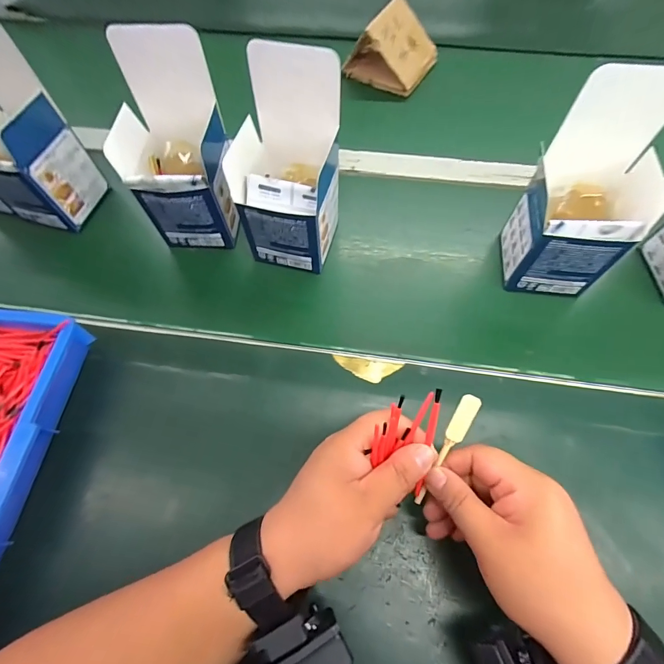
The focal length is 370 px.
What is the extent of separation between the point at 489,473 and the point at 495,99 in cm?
56.6

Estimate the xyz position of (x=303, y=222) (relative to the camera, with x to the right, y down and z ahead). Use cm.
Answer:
(-2.7, -10.4, 35.1)

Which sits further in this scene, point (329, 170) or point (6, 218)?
point (6, 218)

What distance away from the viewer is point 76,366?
0.357 metres

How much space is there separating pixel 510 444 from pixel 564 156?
0.265m

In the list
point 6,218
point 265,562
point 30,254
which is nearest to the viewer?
point 265,562

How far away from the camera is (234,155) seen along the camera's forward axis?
0.343 meters

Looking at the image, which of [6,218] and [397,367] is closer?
[397,367]

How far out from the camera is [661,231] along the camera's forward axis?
39.3cm

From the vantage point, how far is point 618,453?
1.076 feet

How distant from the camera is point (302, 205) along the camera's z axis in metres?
0.363

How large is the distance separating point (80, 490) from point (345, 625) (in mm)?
264

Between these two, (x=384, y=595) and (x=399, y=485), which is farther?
(x=384, y=595)

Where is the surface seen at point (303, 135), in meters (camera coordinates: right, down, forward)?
(-0.027, -0.188, 0.354)

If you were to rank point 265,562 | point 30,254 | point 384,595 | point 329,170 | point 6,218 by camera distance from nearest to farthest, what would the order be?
point 265,562, point 384,595, point 329,170, point 6,218, point 30,254

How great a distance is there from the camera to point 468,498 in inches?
9.80

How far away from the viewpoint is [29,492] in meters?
0.319

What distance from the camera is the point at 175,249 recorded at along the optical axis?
45.1 centimetres

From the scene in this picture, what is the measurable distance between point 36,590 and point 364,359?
345 mm

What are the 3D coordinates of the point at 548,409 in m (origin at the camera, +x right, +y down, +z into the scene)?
(0.201, 0.072, 0.345)

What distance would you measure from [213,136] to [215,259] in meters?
0.147

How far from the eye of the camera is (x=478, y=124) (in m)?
0.583

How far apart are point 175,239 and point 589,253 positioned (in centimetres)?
42.6
